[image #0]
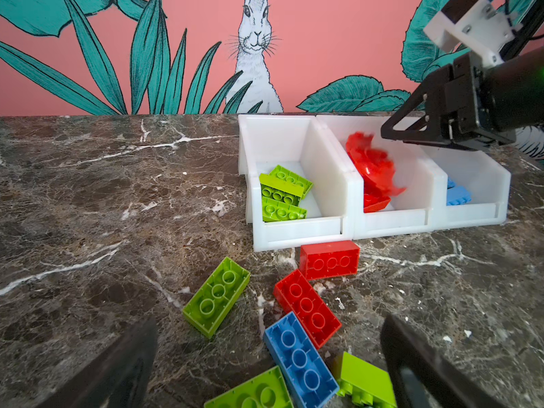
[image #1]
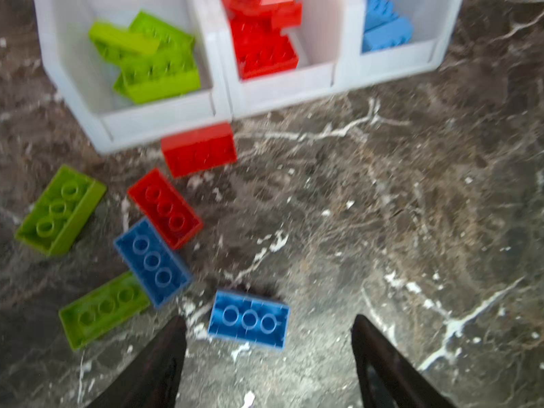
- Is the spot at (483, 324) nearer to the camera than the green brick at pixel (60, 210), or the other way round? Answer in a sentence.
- The green brick at pixel (60, 210) sits closer.
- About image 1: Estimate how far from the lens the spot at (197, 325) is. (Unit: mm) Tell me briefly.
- 207mm.
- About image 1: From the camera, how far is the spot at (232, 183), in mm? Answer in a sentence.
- Its depth is about 233mm.
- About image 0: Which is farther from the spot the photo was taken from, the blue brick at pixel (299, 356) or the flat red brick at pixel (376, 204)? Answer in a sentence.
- It's the flat red brick.
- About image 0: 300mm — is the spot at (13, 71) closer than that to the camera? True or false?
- false
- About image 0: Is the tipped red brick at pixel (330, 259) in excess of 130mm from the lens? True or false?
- true
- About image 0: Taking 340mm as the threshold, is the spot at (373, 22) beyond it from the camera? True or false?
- true
